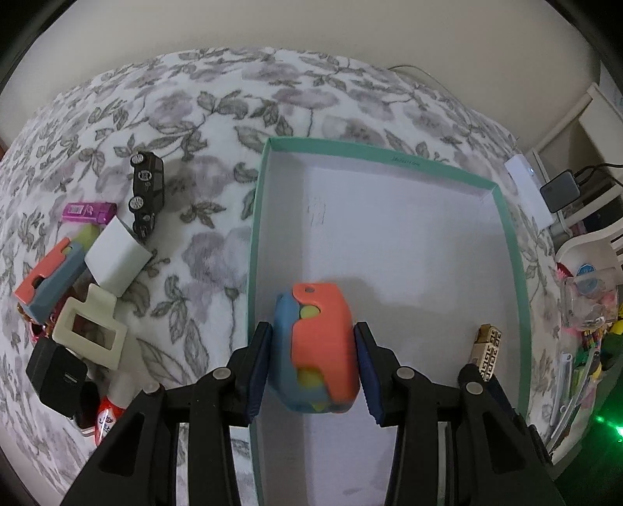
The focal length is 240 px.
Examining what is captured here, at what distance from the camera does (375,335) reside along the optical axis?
0.491 ft

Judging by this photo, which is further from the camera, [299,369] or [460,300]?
[460,300]

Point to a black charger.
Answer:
[57,374]

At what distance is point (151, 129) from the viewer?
0.583 feet

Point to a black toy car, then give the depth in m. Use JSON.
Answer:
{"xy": [146, 191], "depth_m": 0.131}

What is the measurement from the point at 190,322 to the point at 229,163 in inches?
5.00

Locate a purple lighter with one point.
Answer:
[88,212]

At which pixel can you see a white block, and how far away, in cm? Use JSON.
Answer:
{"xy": [117, 259], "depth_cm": 11.8}

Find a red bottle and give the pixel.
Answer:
(107, 413)

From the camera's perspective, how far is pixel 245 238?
0.523 ft

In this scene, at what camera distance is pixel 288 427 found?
0.412 ft

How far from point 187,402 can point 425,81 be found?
0.481 metres

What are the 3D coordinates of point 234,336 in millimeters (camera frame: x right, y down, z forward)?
(-48, 43, 140)

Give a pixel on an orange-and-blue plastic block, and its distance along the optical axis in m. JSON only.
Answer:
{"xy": [317, 346], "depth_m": 0.100}

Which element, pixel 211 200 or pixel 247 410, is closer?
pixel 247 410

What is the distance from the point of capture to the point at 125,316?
13.1cm

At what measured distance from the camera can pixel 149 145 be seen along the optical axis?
172 mm

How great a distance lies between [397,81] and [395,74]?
24 mm

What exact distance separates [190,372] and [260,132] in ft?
0.657

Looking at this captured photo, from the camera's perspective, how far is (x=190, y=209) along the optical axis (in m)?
0.160

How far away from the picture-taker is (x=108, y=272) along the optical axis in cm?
11.4

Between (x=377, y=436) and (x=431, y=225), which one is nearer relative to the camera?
(x=377, y=436)

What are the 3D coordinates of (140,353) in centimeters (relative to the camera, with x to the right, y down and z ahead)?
(-11.6, 5.9, 12.6)
